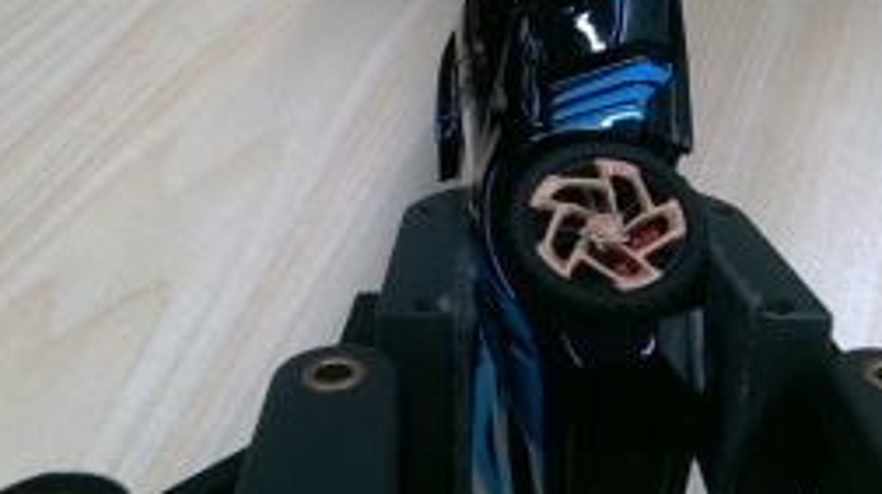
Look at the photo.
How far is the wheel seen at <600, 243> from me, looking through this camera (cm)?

8

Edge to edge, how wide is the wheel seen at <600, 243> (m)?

0.02

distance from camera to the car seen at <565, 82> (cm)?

9

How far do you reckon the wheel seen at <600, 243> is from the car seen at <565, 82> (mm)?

20

